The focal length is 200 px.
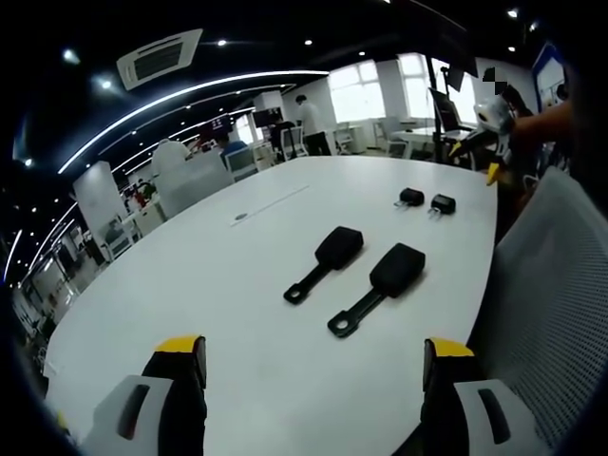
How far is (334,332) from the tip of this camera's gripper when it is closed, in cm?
10.3

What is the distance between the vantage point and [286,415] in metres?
0.140

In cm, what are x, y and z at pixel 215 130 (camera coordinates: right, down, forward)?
(-172.6, -193.9, 280.7)

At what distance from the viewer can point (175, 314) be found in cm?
27.8

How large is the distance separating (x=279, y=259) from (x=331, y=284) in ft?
0.375

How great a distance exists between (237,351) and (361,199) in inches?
16.62

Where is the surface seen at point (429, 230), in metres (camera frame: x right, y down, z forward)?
(0.208, -0.022, 0.323)

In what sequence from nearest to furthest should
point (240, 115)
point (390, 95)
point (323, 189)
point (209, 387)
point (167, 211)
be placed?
point (209, 387)
point (323, 189)
point (167, 211)
point (390, 95)
point (240, 115)

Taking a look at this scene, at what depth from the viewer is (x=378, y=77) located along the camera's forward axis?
3195 millimetres

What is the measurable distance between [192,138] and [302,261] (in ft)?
23.292

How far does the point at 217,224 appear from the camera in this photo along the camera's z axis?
1.842 feet

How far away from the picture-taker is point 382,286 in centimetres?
23.1

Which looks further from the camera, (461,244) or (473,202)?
(473,202)

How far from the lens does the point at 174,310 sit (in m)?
0.289

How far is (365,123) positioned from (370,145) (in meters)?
0.584

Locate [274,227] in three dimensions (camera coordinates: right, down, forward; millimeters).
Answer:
(-93, -34, 455)

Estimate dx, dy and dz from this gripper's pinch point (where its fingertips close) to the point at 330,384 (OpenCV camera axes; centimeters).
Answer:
(1.2, 8.1, 4.8)

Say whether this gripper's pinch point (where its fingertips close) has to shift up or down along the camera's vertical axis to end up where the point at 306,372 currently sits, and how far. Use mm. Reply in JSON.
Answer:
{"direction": "down", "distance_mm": 77}

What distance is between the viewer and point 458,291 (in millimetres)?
209

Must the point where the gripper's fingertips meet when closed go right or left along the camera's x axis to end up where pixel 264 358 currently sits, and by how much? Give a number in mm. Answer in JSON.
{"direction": "left", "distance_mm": 61}

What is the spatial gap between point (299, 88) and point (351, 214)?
6.445 meters

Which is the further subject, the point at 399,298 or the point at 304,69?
the point at 304,69

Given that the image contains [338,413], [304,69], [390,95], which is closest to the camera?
[338,413]

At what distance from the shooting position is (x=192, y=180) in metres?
0.959

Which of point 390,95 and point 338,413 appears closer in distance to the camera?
point 338,413

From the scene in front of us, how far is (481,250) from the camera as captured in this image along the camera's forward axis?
0.249 m

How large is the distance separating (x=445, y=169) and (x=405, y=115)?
3897 millimetres
